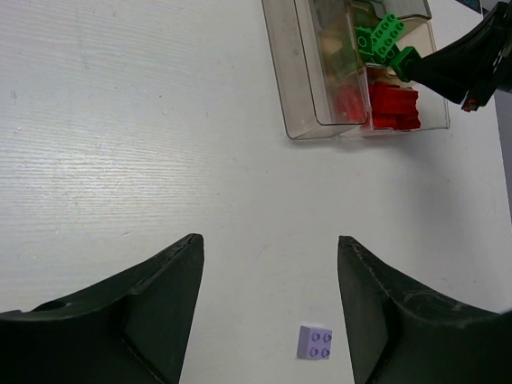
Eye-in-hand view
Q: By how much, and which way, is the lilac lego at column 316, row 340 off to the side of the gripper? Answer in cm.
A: Right by 4.3 centimetres.
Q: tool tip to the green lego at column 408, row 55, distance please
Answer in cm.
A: 39.8 centimetres.
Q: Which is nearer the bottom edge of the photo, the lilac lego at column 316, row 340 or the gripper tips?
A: The lilac lego at column 316, row 340.
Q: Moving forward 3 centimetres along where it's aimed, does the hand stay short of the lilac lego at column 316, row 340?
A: Yes.
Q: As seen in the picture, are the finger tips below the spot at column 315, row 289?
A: No.
